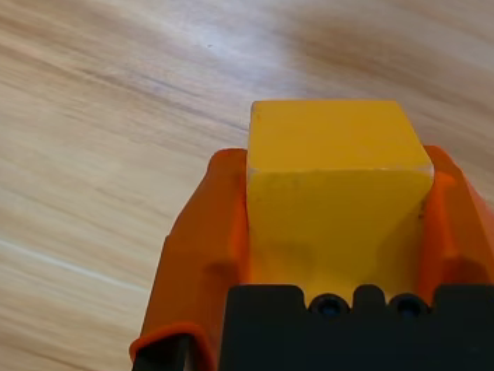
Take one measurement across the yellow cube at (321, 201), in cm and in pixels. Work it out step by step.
True span ≈ 4.0 cm
Edge pixels: (247, 201), (423, 201)
Apparent span = 423 - 247 = 176 px
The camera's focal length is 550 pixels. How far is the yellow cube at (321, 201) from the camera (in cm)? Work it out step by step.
Distance = focal length * true span / apparent span = 550 * 4.0 / 176 = 12.5 cm
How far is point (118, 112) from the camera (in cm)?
22.8
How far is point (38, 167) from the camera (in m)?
0.240
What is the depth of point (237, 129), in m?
0.228
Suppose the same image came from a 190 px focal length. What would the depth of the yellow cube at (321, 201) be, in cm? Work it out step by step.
Distance = focal length * true span / apparent span = 190 * 4.0 / 176 = 4.3 cm
